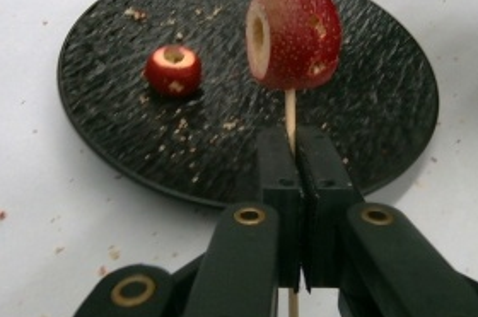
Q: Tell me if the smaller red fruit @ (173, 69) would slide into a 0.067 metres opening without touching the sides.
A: yes
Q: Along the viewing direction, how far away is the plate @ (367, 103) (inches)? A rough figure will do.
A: 8 inches
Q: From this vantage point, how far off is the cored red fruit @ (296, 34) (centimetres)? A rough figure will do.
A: 8 centimetres
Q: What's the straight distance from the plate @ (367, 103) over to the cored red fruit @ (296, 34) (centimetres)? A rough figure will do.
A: 14 centimetres
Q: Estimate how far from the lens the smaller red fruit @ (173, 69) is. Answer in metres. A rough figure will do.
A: 0.19 metres
